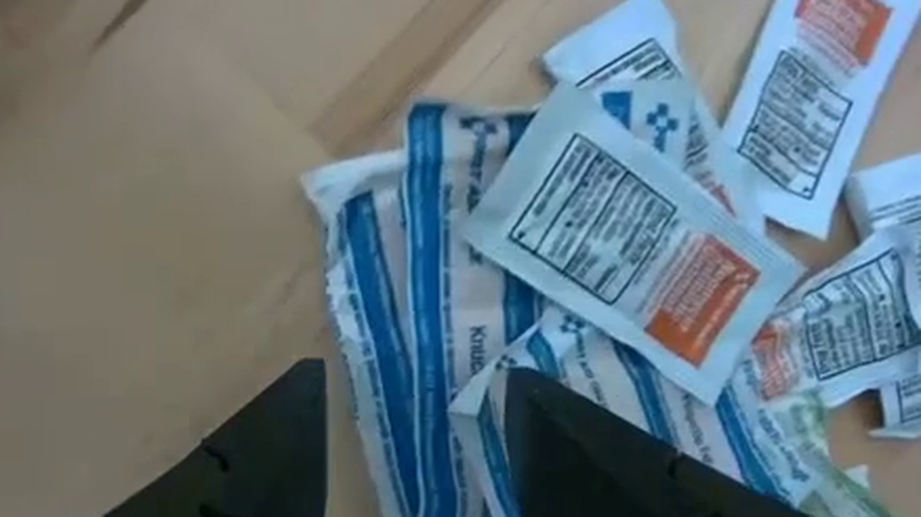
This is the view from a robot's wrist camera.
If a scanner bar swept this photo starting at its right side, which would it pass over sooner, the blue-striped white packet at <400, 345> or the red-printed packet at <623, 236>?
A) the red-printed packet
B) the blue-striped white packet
A
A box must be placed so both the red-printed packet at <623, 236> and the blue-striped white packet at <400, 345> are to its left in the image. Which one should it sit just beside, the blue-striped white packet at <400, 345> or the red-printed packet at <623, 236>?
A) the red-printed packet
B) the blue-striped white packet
A
